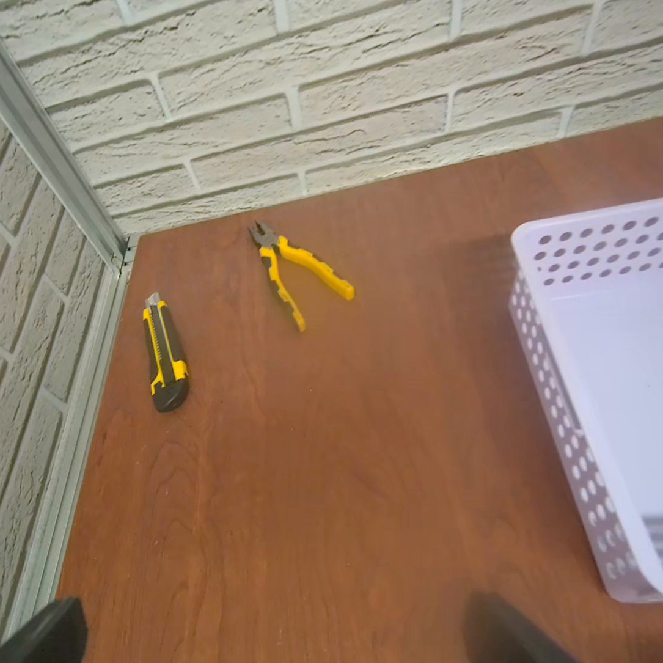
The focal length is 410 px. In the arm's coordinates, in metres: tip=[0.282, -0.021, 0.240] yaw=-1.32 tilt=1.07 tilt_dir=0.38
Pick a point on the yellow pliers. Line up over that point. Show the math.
Yellow pliers: pixel (272, 245)
Going straight down, the gripper lands at: (357, 647)
Error right in the picture ~ -0.060 m
Error up in the picture ~ 0.385 m
Picture right, in the arm's axes = (cos(yaw), sin(yaw)) = (cos(-1.32), sin(-1.32)) = (0.248, -0.969)
Picture up, in the arm's axes = (-sin(yaw), cos(yaw)) = (0.969, 0.248)
Move = error right * picture right + error up * picture up = -0.060 * (0.248, -0.969) + 0.385 * (0.969, 0.248) = (0.358, 0.154) m
Target = tip + move = (0.282, -0.021) + (0.358, 0.154) = (0.640, 0.133) m
Distance to move = sqrt(0.358**2 + 0.154**2) = 0.390 m
Lined up to begin with (within 0.02 m)? 0.390 >= 0.02, so no
